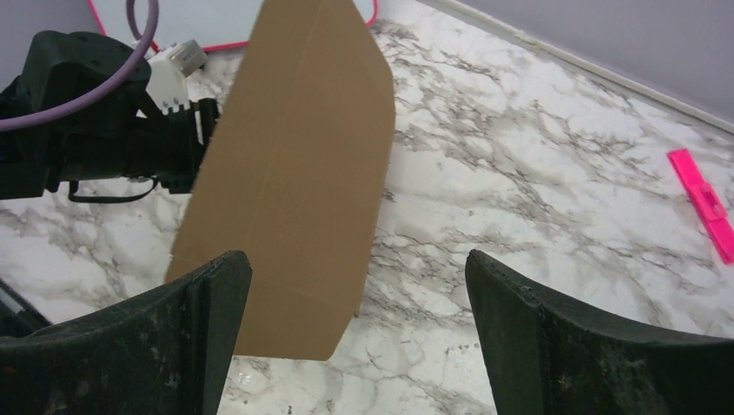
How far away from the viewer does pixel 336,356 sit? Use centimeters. 44.8 centimeters
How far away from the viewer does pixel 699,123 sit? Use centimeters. 52.8 centimeters
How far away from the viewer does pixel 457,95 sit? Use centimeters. 56.1 centimeters
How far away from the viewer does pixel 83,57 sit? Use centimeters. 26.5 centimeters
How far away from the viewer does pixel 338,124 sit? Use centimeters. 35.8 centimeters
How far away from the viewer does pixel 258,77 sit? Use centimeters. 26.3 centimeters
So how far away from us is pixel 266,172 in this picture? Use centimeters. 27.4 centimeters
